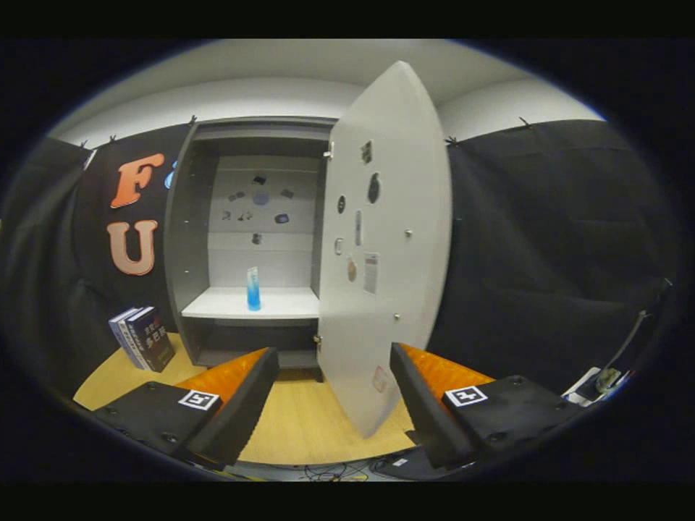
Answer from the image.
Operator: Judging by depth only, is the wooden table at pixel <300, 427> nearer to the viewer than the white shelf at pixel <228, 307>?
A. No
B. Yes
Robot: B.
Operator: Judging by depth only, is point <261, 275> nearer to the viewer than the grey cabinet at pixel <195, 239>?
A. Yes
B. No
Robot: B.
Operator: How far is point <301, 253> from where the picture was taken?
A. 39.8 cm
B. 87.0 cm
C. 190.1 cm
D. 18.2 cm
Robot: B.
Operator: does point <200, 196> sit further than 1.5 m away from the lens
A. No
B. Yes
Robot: A.
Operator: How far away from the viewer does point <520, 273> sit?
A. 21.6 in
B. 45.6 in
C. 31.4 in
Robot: C.
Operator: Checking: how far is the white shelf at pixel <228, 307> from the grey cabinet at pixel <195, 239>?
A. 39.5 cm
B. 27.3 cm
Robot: B.
